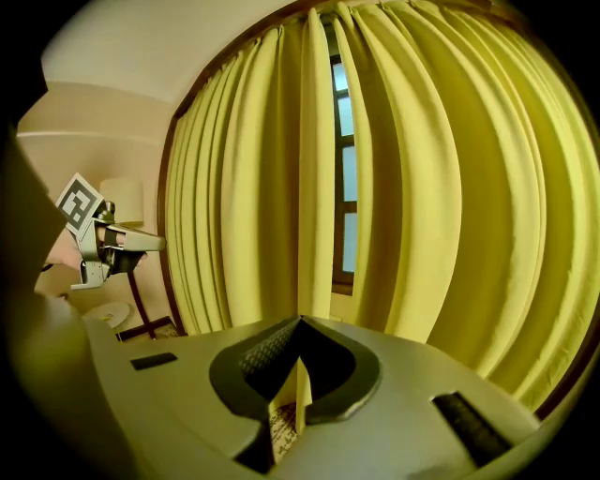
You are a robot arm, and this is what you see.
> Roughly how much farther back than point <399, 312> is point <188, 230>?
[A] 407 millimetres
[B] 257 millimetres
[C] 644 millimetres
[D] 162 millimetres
A
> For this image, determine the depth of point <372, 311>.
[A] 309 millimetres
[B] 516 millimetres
A
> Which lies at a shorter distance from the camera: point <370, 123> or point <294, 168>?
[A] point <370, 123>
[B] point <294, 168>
A
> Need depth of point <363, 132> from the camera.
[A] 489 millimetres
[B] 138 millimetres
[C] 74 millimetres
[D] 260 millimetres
D
